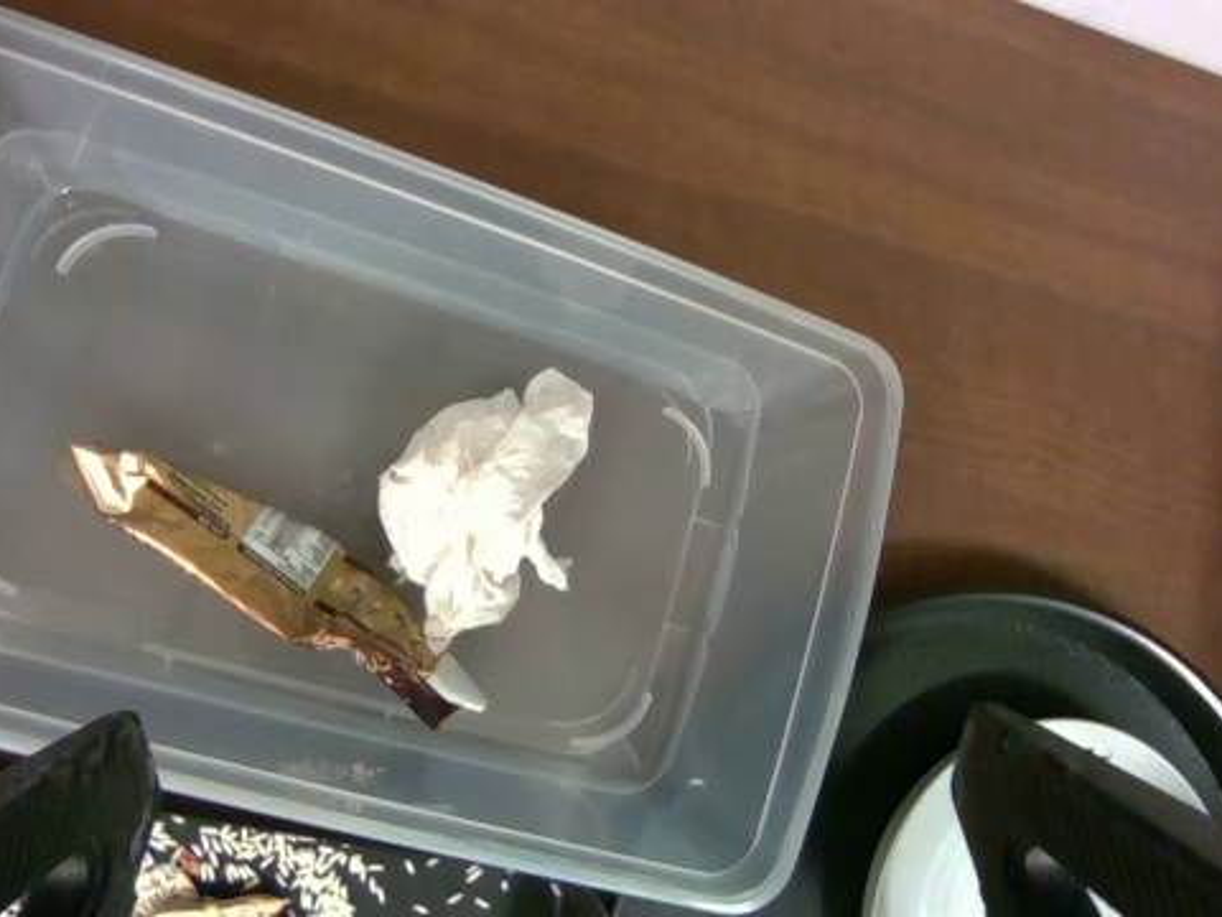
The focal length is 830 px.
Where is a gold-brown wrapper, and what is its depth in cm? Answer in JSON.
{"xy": [268, 561], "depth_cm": 29.9}
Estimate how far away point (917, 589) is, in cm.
38.7
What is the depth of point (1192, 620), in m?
0.418
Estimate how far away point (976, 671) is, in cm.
38.6
